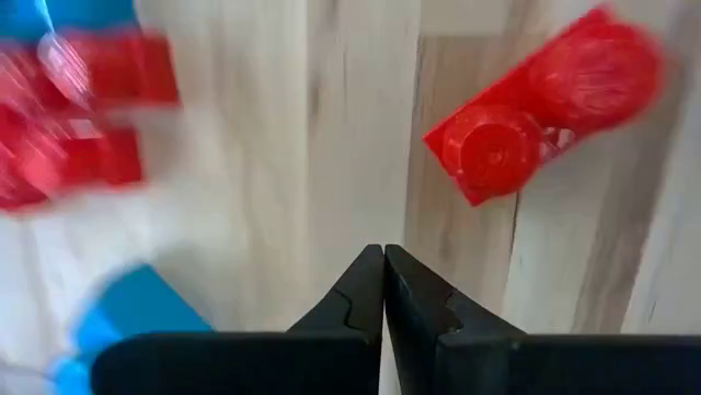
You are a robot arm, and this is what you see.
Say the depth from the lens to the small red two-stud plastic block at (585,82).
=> 92 millimeters
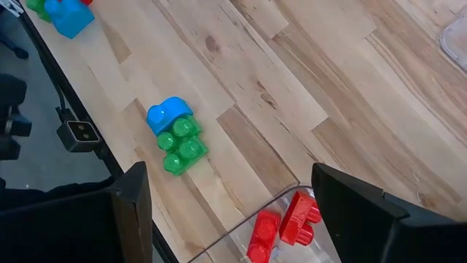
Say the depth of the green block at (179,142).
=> 348 millimeters
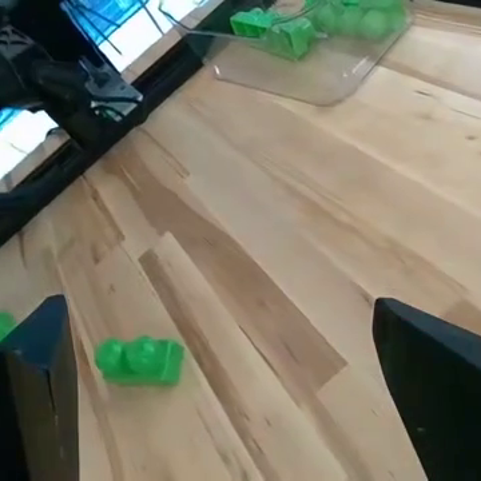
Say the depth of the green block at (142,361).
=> 326 millimeters
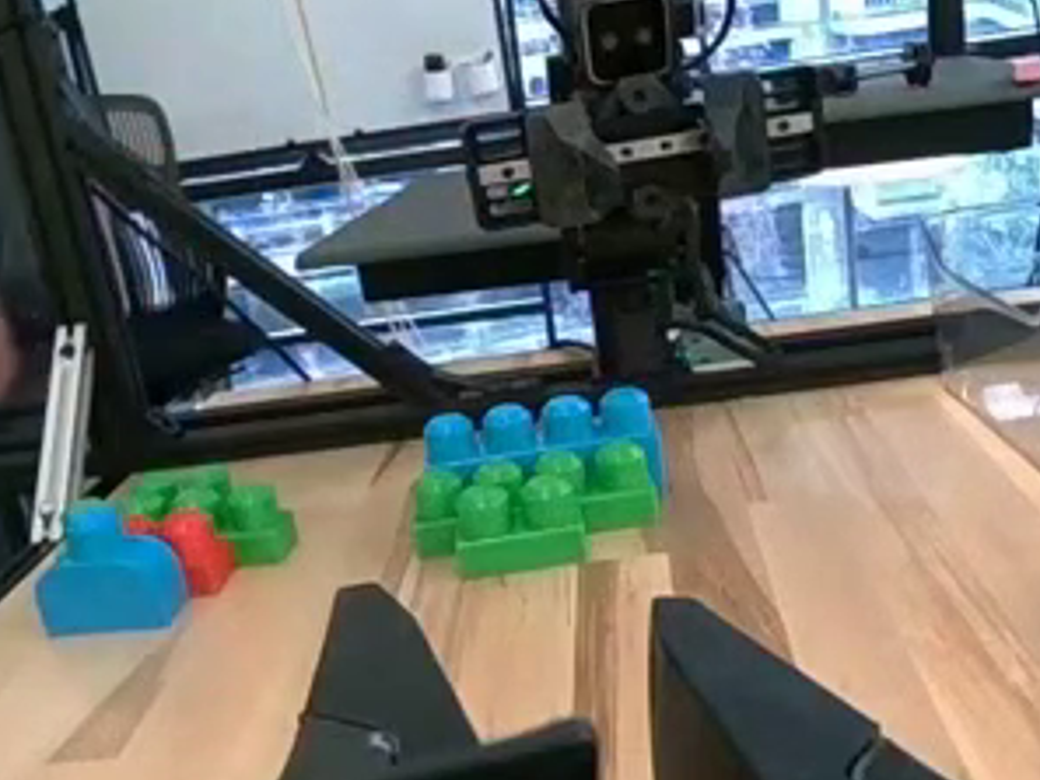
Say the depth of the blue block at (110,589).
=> 548 millimeters
